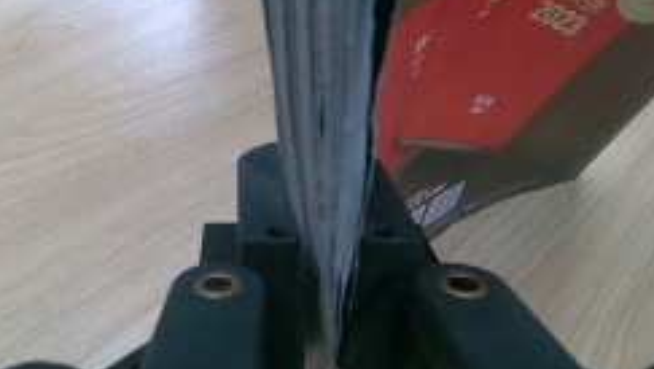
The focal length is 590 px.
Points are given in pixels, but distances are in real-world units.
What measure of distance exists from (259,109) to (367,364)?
0.642 feet

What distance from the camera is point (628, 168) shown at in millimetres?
286

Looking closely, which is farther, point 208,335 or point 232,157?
point 232,157

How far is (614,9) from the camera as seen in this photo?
17.7 centimetres

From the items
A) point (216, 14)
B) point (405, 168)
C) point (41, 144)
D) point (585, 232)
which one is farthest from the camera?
point (216, 14)

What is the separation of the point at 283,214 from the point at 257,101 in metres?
0.19

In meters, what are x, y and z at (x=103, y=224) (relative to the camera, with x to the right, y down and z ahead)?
(-0.087, 0.016, 0.219)

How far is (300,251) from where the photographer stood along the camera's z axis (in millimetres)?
82

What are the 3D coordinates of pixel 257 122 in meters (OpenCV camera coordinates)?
(-0.033, -0.028, 0.264)

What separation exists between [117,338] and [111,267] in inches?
1.08

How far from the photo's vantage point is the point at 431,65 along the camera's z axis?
15.9cm

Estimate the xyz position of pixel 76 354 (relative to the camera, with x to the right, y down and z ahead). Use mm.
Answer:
(-84, 57, 189)

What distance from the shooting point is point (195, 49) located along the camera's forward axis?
0.29 metres

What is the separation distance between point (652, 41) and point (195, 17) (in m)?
0.20

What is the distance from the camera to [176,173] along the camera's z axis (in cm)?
24.0

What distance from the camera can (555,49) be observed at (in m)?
0.18

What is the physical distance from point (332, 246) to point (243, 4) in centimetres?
26.1

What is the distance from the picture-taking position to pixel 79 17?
28.7cm

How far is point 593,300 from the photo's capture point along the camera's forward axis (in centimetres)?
23.8

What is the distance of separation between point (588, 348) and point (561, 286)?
25mm

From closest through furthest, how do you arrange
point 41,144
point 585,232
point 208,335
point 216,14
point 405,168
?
point 208,335 < point 405,168 < point 41,144 < point 585,232 < point 216,14

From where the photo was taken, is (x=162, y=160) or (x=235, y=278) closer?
(x=235, y=278)

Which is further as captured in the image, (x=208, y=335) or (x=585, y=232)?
(x=585, y=232)
